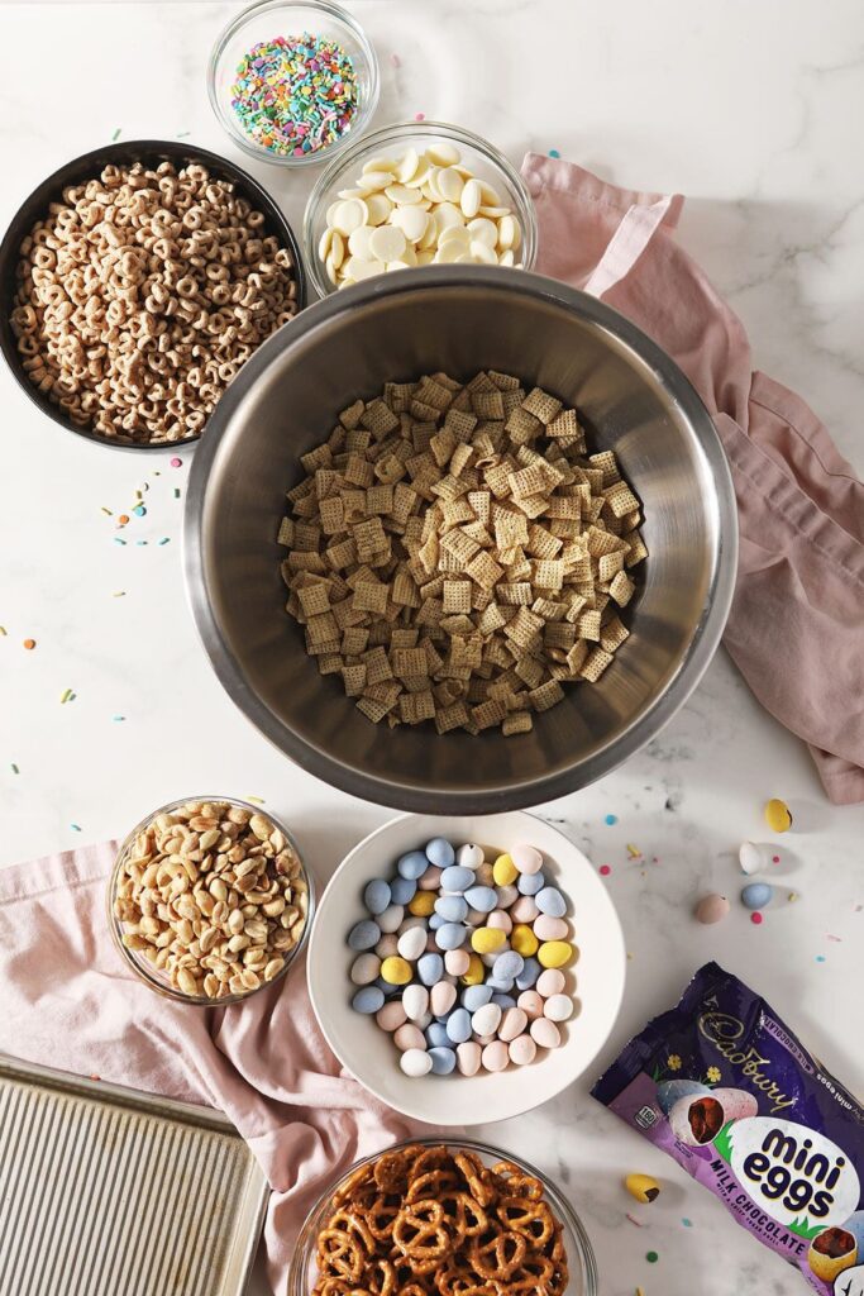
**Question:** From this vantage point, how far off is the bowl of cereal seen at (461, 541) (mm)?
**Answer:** 878 millimeters.

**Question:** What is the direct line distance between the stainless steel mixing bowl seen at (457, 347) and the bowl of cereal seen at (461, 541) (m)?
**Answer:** 0.107 meters.

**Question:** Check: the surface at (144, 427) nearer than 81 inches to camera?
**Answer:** Yes.

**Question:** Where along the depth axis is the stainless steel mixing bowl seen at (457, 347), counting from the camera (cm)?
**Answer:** 88.1 centimeters.

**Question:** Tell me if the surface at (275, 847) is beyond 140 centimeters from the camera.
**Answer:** No.

